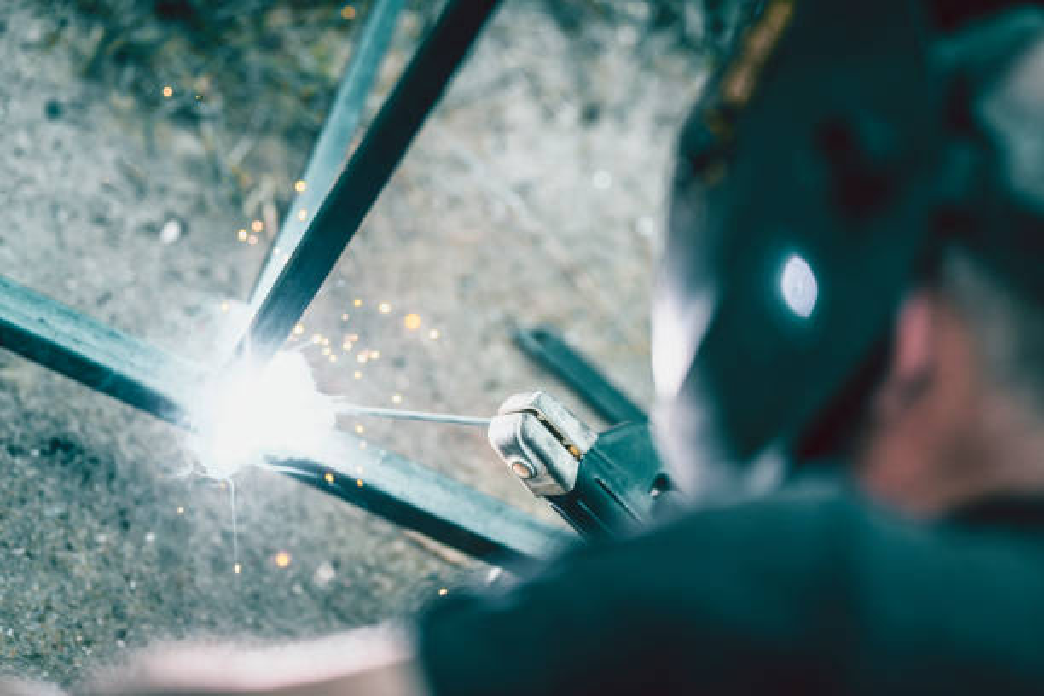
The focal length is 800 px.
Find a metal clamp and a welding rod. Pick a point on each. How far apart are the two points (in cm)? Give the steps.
Metal clamp: at (541, 442), depth ≈ 41.2 cm
Welding rod: at (413, 415), depth ≈ 46.4 cm
Gap in the image plane ≈ 7.4 cm
Depth gap = 46.4 - 41.2 = 5.2 cm
Straight-line distance = √(gap in the image plane² + depth gap²) = √(7.4² + 5.2²) = 9.0 cm
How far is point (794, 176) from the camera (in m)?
0.316
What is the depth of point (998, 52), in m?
0.275
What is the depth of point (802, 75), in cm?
33.1
